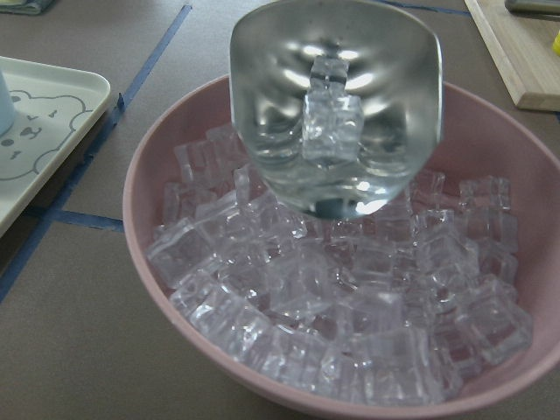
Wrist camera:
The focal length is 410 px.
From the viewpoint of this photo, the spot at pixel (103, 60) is 15.7 in away.
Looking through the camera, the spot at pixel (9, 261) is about 10.0 in away.
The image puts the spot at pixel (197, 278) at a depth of 7.0 in.
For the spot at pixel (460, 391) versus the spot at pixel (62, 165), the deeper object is the spot at pixel (62, 165).
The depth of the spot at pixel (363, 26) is 8.5 in.
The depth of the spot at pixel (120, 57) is 15.9 in.
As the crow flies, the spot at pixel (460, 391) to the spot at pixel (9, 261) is 10.3 in.
